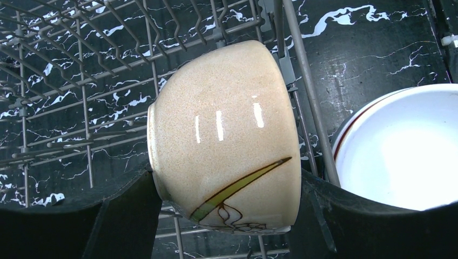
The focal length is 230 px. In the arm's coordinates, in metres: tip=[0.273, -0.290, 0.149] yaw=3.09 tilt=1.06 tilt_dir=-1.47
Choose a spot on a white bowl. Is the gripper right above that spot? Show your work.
White bowl: pixel (395, 142)
Going straight down, the gripper lands at: (221, 159)
Gap right in the picture ≈ 0.106 m
Gap up in the picture ≈ 0.009 m
Picture right, in the arm's axes = (cos(yaw), sin(yaw)) = (cos(3.09), sin(3.09)) = (-0.999, 0.052)
Picture up, in the arm's axes = (-sin(yaw), cos(yaw)) = (-0.052, -0.999)
Move = gap right × picture right + gap up × picture up = 0.106 × (-0.999, 0.052) + 0.009 × (-0.052, -0.999) = (-0.106, -0.003) m
New position = tip + move = (0.273, -0.290) + (-0.106, -0.003) = (0.167, -0.293) m
Length of the move = √((-0.106)² + (-0.003)²) = 0.106 m
Lined up (within 0.02 m)? 0.106 ≥ 0.02, so no
